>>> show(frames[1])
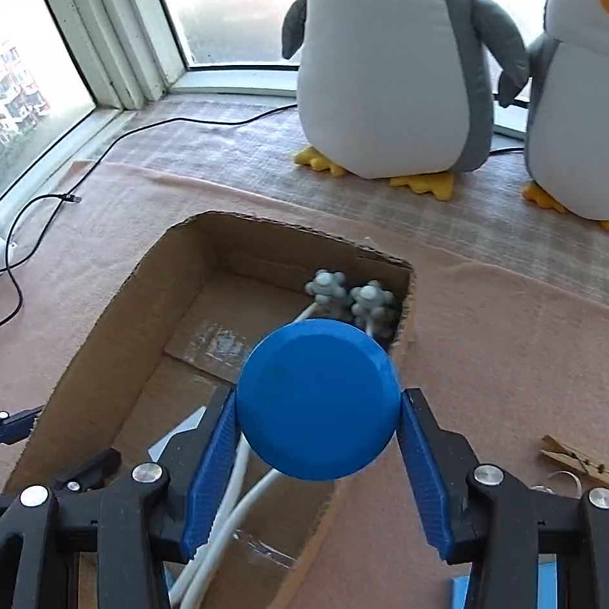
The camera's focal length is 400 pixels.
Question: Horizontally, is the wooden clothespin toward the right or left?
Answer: Right

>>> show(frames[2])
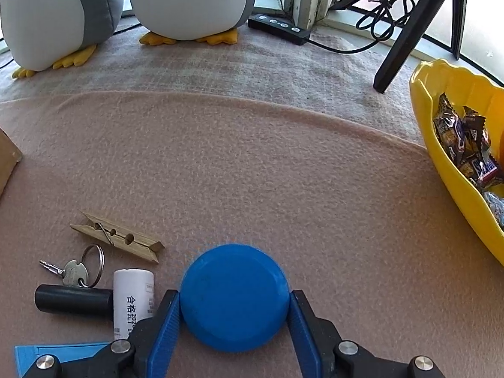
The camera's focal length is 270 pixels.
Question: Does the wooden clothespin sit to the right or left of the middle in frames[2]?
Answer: Left

